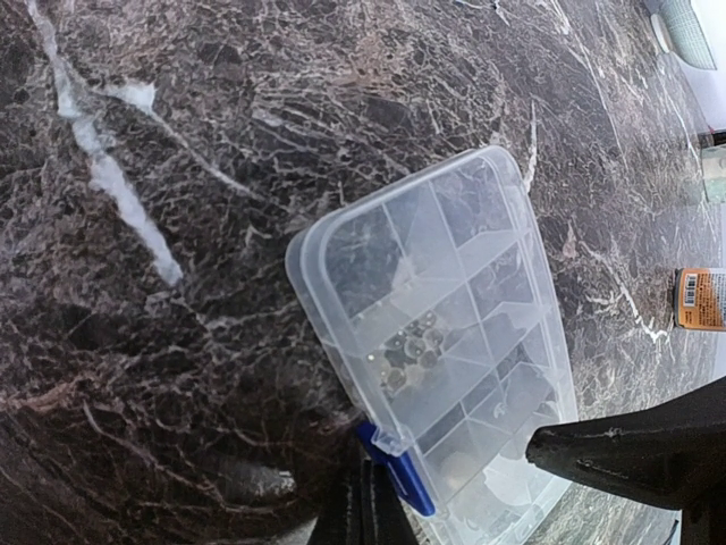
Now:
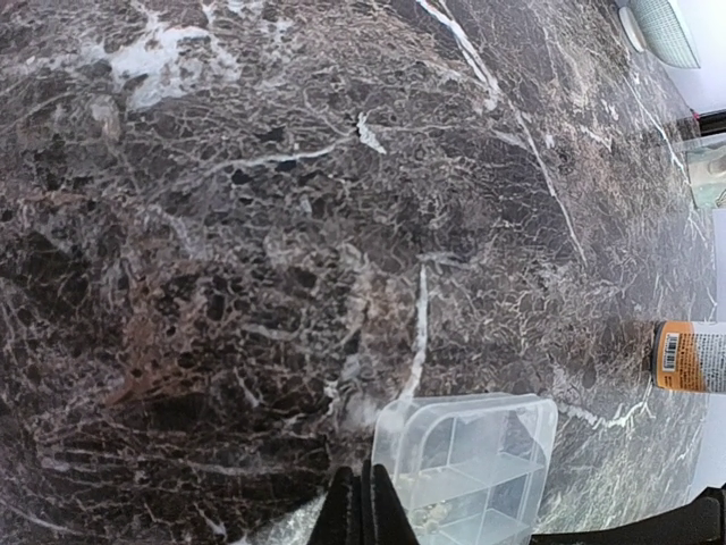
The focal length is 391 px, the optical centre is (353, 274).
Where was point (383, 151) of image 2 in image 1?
[508, 24]
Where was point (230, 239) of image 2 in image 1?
[428, 24]
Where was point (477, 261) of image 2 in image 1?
[562, 118]
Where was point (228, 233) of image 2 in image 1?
[427, 20]
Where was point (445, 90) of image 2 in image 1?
[538, 9]
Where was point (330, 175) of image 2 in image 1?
[481, 21]
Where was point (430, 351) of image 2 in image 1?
[539, 160]
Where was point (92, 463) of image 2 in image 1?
[304, 127]
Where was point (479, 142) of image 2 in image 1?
[559, 48]
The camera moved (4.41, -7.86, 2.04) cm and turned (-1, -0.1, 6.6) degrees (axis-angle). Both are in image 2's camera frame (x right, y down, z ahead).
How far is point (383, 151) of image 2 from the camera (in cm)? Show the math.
Match in image 1: (508, 24)
Lens distortion: too large to triangulate
Depth ≈ 11.0 cm
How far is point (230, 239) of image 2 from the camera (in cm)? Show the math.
Match in image 1: (428, 24)
Lens distortion: too large to triangulate
Depth ≈ 8.8 cm
